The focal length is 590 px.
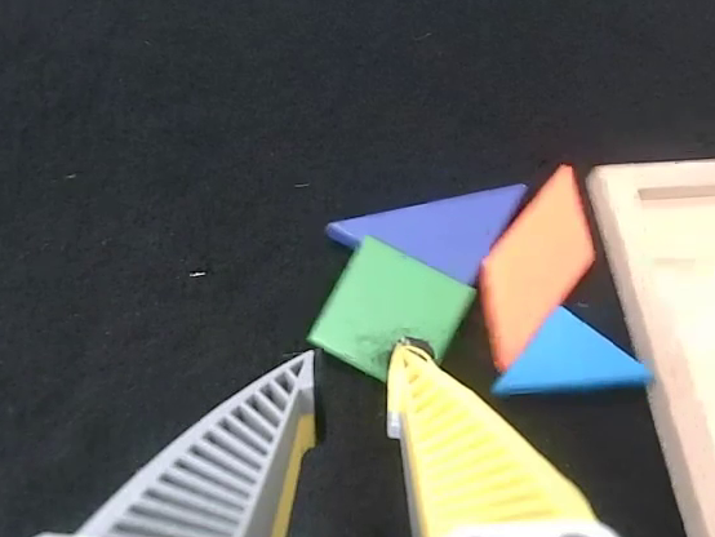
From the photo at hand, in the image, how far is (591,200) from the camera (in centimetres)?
19.7

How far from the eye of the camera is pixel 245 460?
10.0cm

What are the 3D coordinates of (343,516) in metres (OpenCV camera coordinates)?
(-0.004, 0.064, 0.153)

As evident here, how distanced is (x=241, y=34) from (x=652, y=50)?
0.503 feet

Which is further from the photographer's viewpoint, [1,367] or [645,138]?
[645,138]

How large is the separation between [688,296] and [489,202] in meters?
0.067

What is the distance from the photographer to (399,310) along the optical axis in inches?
6.39

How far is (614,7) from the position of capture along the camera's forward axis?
231 mm

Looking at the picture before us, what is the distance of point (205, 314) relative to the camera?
0.562 ft

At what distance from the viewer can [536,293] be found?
17.2 centimetres

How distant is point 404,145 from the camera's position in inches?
7.88

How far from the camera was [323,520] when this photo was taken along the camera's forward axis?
15.2 cm

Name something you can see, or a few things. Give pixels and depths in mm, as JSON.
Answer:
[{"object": "purple triangle", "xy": [436, 226], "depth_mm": 180}, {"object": "green square", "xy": [391, 305], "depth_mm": 163}]

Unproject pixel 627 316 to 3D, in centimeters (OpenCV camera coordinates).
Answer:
(8.2, 1.5, 18.1)

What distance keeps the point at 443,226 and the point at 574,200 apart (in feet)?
0.142

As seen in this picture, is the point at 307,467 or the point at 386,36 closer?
the point at 307,467

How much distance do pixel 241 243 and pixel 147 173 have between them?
4.0 cm

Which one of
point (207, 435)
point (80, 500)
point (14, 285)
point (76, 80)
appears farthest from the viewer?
point (76, 80)
